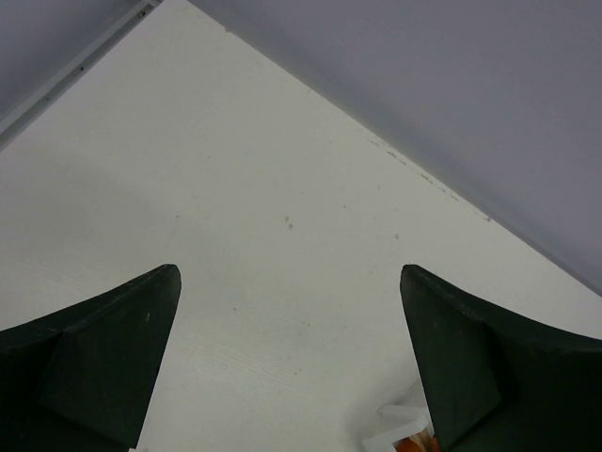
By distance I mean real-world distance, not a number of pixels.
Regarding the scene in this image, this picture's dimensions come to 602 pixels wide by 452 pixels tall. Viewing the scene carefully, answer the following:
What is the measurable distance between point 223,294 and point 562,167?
0.590 m

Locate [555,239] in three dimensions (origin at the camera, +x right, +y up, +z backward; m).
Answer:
(0.511, -0.022, -0.746)

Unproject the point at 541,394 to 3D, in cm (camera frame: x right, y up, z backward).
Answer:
(3.8, -2.7, -5.9)

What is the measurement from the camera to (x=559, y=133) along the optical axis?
56.7 centimetres

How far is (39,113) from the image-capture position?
39.9cm

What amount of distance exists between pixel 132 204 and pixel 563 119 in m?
0.615

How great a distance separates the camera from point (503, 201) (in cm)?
71.0

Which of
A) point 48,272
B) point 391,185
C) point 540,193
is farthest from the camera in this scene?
point 540,193

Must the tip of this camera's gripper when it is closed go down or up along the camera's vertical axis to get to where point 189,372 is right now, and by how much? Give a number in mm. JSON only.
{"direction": "down", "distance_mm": 122}

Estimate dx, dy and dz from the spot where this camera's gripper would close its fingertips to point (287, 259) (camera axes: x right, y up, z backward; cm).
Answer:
(-1.7, -1.4, -32.1)

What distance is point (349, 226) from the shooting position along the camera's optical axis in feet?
1.757

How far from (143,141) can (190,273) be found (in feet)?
0.561

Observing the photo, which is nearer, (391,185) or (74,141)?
(74,141)

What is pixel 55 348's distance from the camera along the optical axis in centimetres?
7.9

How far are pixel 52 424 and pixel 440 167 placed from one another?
0.694 m

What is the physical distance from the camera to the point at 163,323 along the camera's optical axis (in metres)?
0.134

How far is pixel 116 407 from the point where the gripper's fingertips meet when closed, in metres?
0.070

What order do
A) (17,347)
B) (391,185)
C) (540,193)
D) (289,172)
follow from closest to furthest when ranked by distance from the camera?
(17,347) < (289,172) < (391,185) < (540,193)

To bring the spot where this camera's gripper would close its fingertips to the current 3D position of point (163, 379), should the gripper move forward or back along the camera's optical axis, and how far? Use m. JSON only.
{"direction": "forward", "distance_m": 0.213}

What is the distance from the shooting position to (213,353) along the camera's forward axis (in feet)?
1.276

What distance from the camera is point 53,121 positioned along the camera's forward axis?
0.400 metres

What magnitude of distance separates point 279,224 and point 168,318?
0.345m

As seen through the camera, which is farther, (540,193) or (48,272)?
(540,193)

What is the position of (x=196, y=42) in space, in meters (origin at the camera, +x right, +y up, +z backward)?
(-0.161, 0.270, -0.528)

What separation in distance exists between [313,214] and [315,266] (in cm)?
7.6

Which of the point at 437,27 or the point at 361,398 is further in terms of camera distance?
the point at 437,27

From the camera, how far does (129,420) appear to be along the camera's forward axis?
4.31 inches
